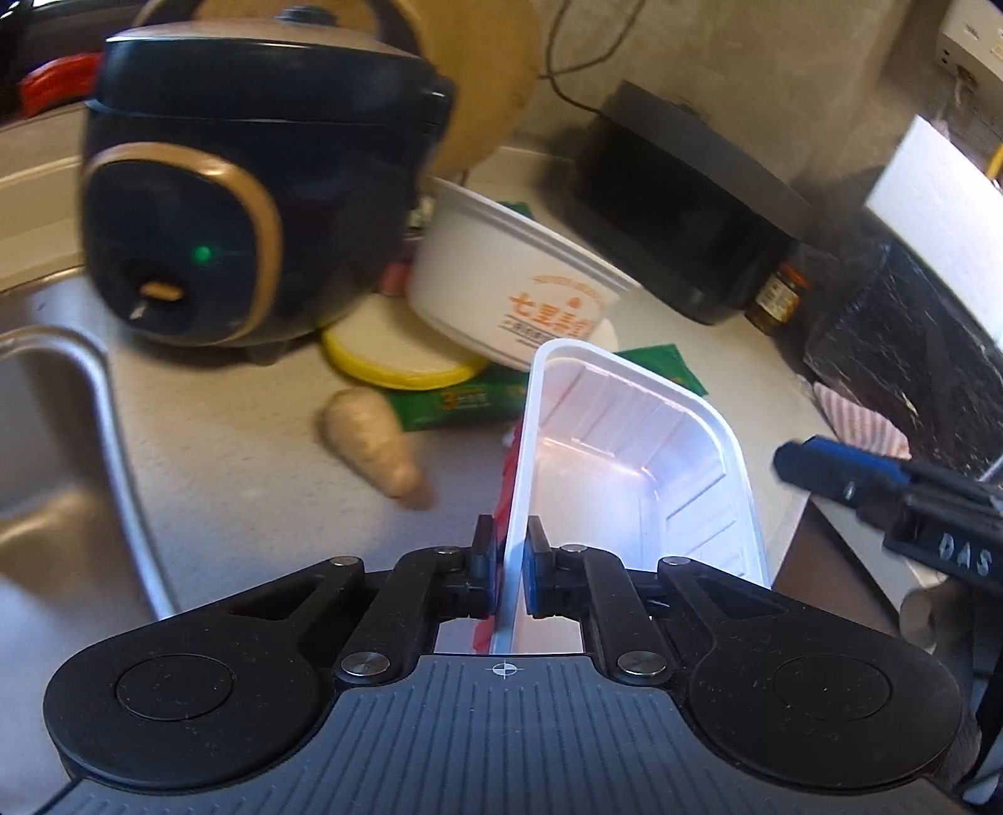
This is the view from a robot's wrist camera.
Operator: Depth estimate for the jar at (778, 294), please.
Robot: Approx. 65.3 centimetres.
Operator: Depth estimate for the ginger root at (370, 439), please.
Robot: Approx. 20.8 centimetres.
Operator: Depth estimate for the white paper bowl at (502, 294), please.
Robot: Approx. 23.4 centimetres.
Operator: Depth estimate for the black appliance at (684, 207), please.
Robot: Approx. 50.9 centimetres.
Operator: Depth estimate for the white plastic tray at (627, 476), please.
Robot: Approx. 23.5 centimetres.
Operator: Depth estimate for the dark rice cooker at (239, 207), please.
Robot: Approx. 14.8 centimetres.
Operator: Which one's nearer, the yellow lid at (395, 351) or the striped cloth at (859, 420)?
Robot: The yellow lid.
